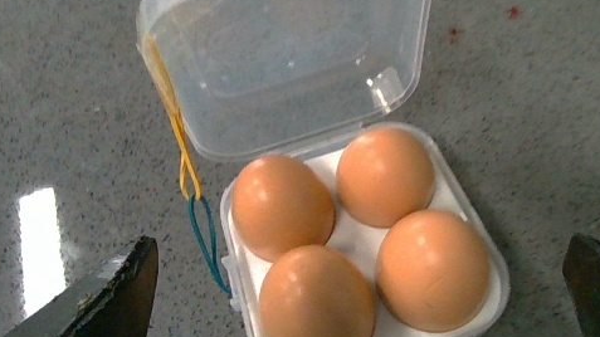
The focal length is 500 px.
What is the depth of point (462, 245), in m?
0.17
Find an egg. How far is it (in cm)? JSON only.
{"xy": [432, 269], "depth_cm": 17.3}
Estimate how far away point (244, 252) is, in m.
0.21
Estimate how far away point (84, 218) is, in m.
0.27
